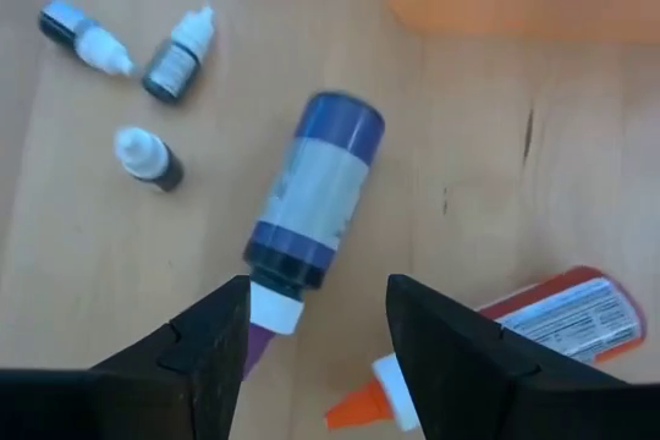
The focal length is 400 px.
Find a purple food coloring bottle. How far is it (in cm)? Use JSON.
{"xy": [318, 196], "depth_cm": 14.9}
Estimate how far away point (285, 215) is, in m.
0.149
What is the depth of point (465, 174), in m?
0.183
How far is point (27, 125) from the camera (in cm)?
18.9
